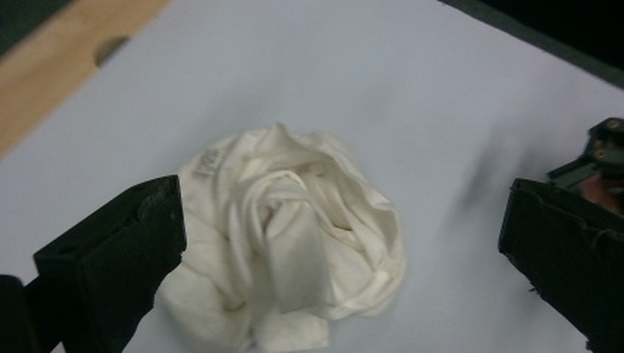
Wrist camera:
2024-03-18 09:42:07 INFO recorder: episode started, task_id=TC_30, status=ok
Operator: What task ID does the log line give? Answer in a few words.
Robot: TC_30
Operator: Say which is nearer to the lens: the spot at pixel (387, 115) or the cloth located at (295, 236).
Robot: cloth located at (295, 236)
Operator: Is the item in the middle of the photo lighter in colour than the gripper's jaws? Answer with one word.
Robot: Yes
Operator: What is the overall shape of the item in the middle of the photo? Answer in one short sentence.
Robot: It is an uneven, roughly rounded heap with many folds.
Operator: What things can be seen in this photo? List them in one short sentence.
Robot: There is a crumpled cream cloth on a pale surface, a light wooden piece in the corner, black gripper jaws and a dark object at the right edge.
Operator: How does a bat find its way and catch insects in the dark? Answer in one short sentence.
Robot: Many bats make high-pitched calls and listen for the echoes.
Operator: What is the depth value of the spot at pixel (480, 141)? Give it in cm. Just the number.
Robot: 31.2
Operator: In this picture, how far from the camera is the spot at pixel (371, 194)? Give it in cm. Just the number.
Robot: 21.4
